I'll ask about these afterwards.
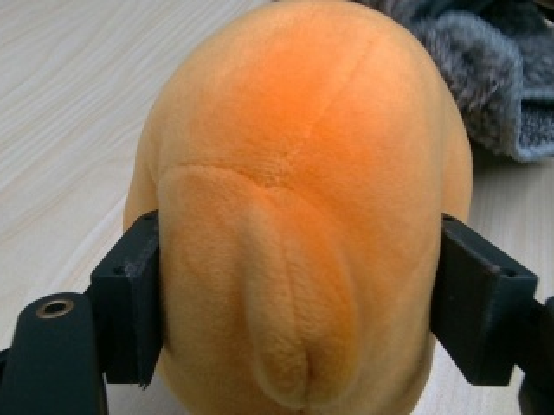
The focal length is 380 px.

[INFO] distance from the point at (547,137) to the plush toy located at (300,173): 148 mm
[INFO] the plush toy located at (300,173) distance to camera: 64 mm
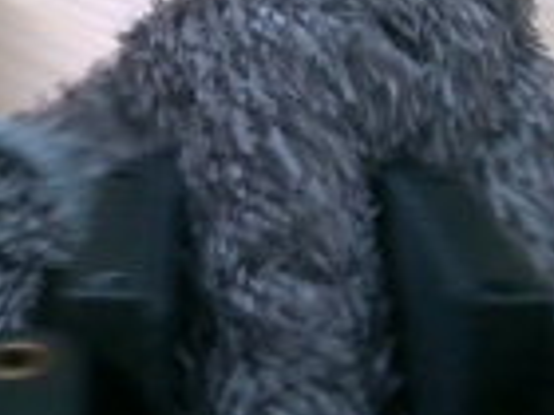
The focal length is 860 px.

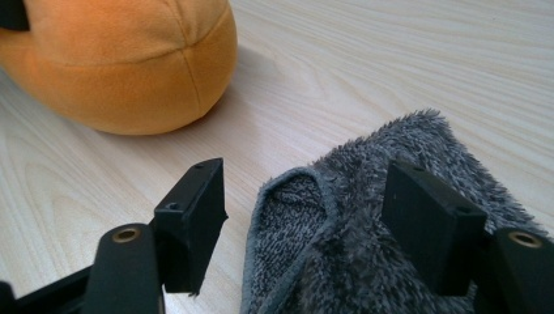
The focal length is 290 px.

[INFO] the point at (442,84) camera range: 198 mm
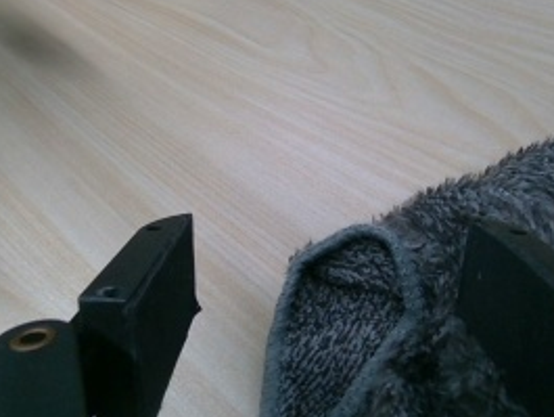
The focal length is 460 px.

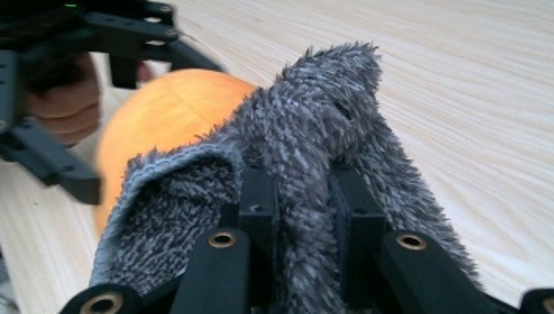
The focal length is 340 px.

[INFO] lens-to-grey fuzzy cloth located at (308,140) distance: 89 mm
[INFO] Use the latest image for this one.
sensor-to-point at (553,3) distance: 377 mm
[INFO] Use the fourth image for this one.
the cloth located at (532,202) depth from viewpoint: 121 mm
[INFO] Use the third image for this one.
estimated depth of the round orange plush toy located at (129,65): 140 mm
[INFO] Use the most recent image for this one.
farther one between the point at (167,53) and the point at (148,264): the point at (167,53)
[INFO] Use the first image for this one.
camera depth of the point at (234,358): 69 mm
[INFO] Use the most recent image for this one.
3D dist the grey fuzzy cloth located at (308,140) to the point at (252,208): 26 mm
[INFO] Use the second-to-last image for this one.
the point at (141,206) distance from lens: 172 mm
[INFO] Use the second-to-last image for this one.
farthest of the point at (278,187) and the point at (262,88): the point at (262,88)
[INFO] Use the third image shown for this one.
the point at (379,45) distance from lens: 229 mm
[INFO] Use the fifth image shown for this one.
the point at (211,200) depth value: 92 mm
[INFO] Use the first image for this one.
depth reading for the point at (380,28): 75 mm
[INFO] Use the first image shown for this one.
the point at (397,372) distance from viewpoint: 76 mm
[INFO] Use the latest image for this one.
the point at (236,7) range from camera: 477 mm
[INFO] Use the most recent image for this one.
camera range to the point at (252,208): 73 mm
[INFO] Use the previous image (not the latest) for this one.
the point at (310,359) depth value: 125 mm
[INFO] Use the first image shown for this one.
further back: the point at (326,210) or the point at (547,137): the point at (547,137)
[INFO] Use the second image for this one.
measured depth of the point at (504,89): 110 mm
